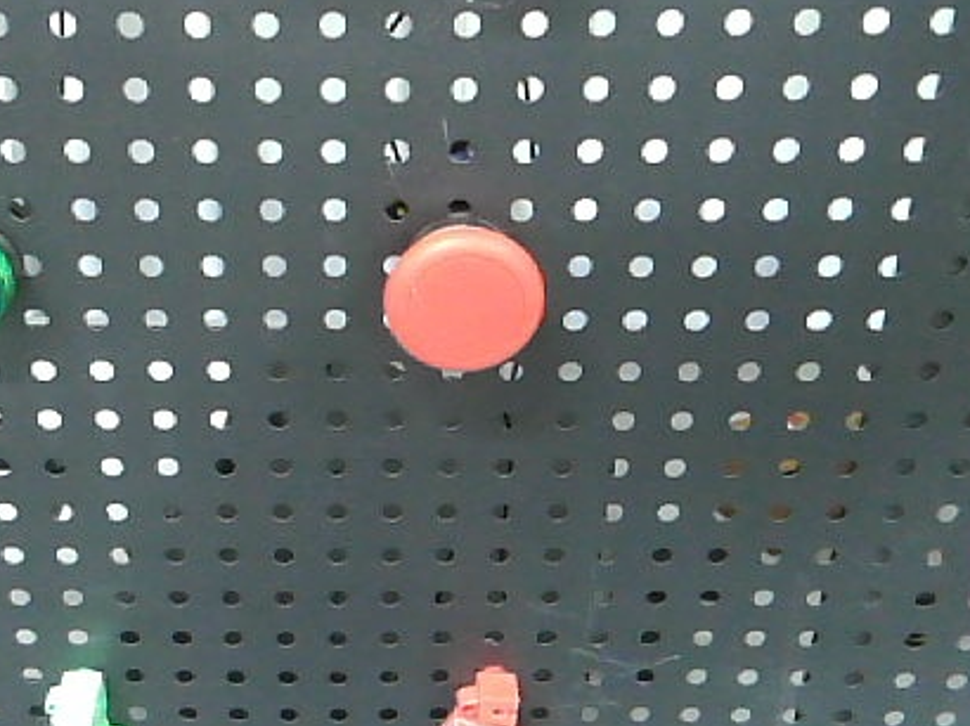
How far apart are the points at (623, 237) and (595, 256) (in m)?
0.008
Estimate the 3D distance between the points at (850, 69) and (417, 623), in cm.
19.7
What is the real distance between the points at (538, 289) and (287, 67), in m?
0.08
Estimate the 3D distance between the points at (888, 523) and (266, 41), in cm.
22.6
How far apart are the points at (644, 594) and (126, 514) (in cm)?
15.6
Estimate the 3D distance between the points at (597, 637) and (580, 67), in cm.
18.0
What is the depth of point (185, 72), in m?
0.28
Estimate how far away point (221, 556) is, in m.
0.34
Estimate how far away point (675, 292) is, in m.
0.30
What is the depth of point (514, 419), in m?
0.32
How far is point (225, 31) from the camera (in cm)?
27.4
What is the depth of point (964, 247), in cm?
29.8
